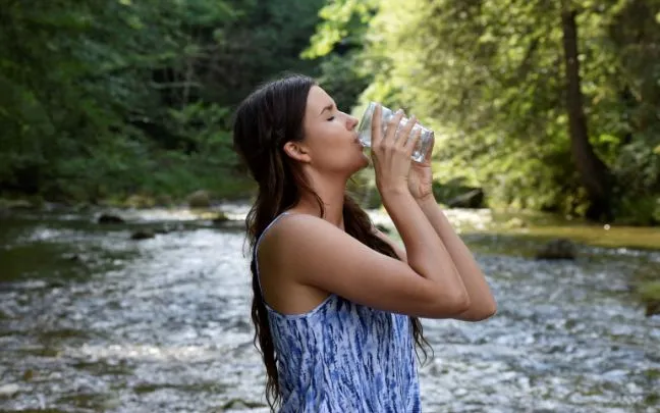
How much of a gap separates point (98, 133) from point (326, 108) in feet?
34.9

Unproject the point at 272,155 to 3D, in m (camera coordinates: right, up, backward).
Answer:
(-0.13, 0.11, -2.14)

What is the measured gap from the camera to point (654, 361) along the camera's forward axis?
6.45 metres

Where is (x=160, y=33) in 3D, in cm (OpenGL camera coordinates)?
(-350, 358, -2008)

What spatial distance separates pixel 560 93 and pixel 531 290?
10399 millimetres

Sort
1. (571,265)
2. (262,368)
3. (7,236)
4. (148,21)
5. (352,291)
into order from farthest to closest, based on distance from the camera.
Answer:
1. (148,21)
2. (7,236)
3. (571,265)
4. (262,368)
5. (352,291)

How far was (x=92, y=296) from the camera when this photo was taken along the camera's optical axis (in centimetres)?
941

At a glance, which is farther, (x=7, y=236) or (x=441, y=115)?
(x=441, y=115)

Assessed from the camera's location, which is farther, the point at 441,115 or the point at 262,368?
the point at 441,115

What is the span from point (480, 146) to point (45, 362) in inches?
609

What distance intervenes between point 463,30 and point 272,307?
17609 mm

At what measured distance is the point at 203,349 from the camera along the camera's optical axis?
6.91 metres

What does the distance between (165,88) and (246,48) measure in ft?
13.2

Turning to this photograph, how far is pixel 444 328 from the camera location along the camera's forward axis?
7.76m

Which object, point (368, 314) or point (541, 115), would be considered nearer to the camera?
point (368, 314)

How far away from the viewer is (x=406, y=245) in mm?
2031

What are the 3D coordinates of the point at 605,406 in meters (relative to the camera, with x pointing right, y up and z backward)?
(1.53, -1.11, -5.38)

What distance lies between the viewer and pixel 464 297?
2008 mm

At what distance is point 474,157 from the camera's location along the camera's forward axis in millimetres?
21047

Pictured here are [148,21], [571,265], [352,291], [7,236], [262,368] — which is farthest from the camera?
[148,21]

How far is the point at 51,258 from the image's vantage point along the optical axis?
12453 millimetres

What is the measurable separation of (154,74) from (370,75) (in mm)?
10477

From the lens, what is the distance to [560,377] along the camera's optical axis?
6.05 m
